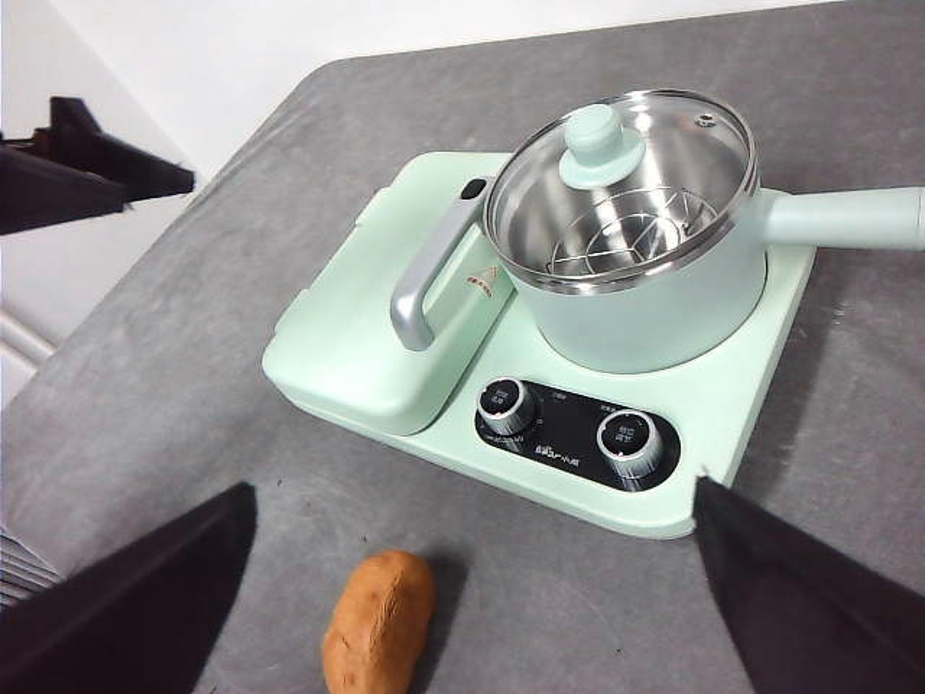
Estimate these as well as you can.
1. How far back from the lens is the potato?
A) 38 cm B) 26 cm C) 18 cm D) 55 cm
A
2. Would the lid near (630, 184) go between two walls 7 cm apart?
A) No B) Yes
A
3. how far away is the lid near (630, 184) from the camera in this shot
A) 21 cm B) 38 cm C) 7 cm D) 12 cm
B
